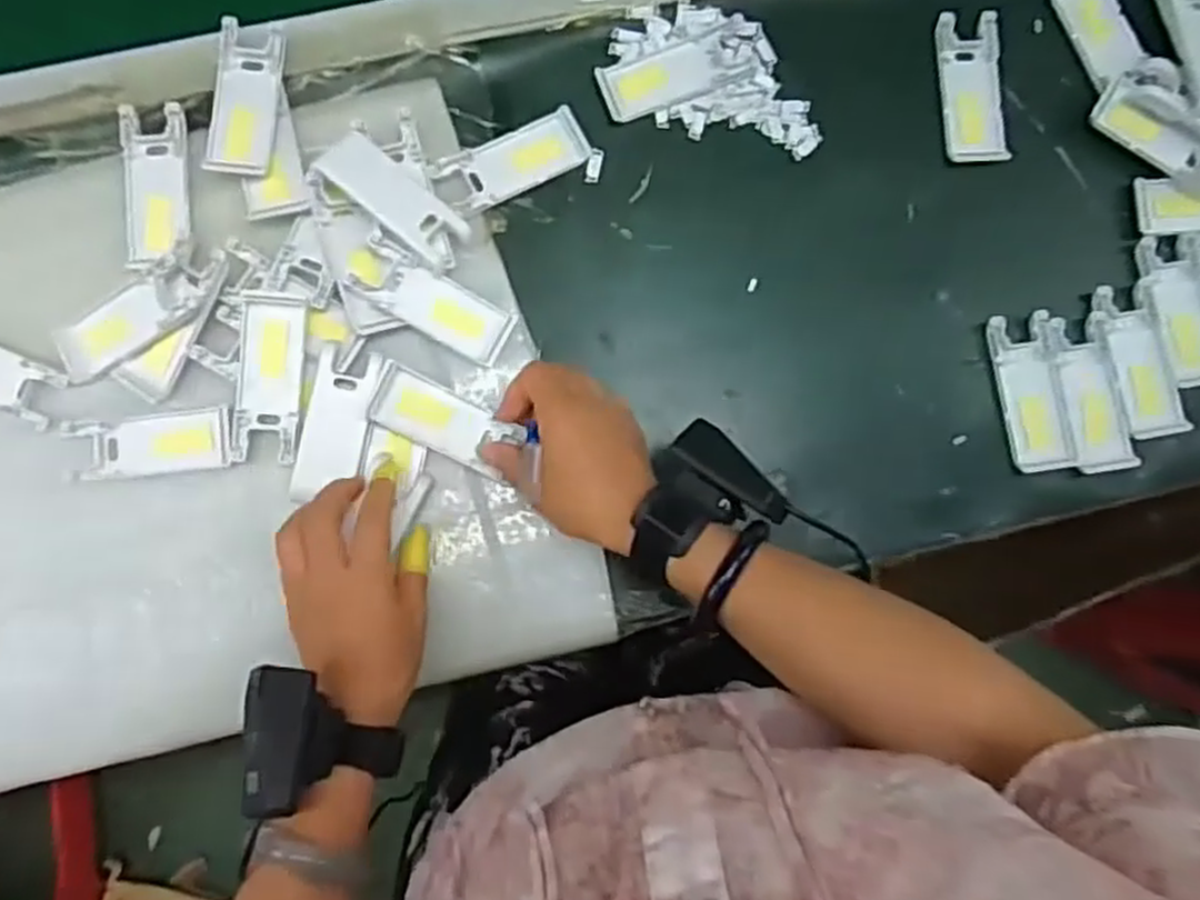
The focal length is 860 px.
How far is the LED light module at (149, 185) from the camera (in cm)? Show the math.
Edges: (129, 104), (140, 269)
True span ≈ 10.5 cm
Span in the image = sqrt((140 - 129)^2 + (269 - 104)^2) = 165 px
Depth = focal length * true span / span in the image = 860 * 10.5 / 165 = 54.7 cm
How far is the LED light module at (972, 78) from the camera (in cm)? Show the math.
Edges: (951, 12), (966, 164)
True span ≈ 10.5 cm
Span in the image = sqrt((966 - 951)^2 + (164 - 12)^2) = 153 px
Depth = focal length * true span / span in the image = 860 * 10.5 / 153 = 59.0 cm
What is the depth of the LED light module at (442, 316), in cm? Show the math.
Edges: (352, 280), (495, 360)
True span ≈ 10.4 cm
Span in the image = sqrt((495 - 352)^2 + (360 - 280)^2) = 164 px
Depth = focal length * true span / span in the image = 860 * 10.4 / 164 = 54.5 cm
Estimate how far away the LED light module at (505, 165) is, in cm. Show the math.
Edges: (437, 190), (581, 127)
True span ≈ 10.5 cm
Span in the image = sqrt((581 - 437)^2 + (190 - 127)^2) = 157 px
Depth = focal length * true span / span in the image = 860 * 10.5 / 157 = 57.5 cm
